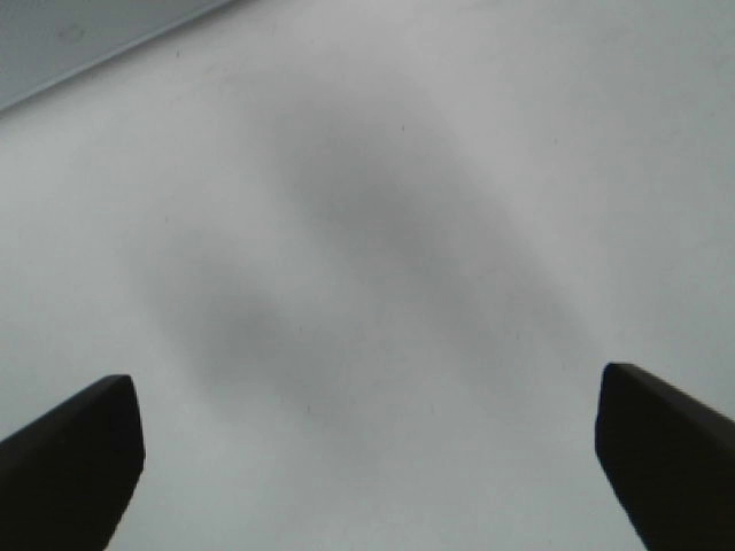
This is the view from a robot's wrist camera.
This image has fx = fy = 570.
real distance the surface at 83,336 to the surface at 148,95 - 114 mm.
the surface at 256,114 camera range - 268 mm.
measured depth of the surface at 83,336 - 256 mm.
the surface at 643,51 depth from viewpoint - 284 mm.
